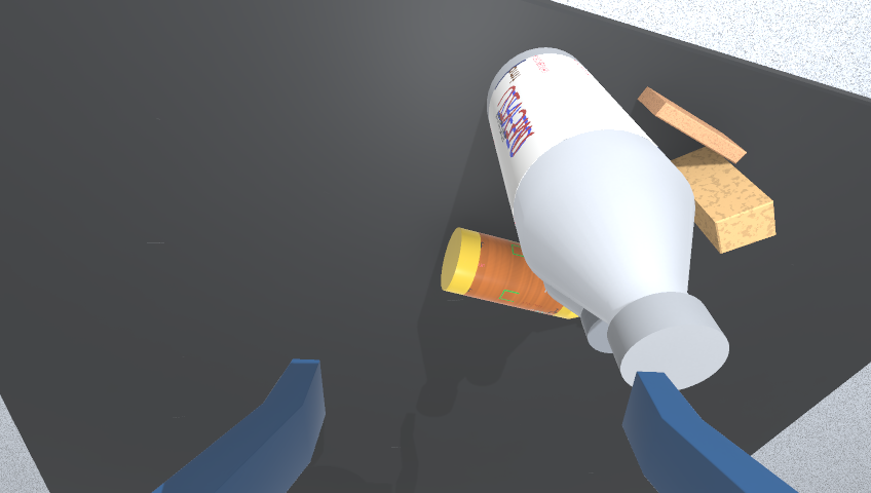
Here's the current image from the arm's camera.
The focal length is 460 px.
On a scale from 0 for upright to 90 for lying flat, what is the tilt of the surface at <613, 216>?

26°.

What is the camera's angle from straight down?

37°.

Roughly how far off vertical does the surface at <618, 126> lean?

0°.

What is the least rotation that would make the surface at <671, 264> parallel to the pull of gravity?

26°.

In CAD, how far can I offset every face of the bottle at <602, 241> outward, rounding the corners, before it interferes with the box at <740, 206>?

72 millimetres.

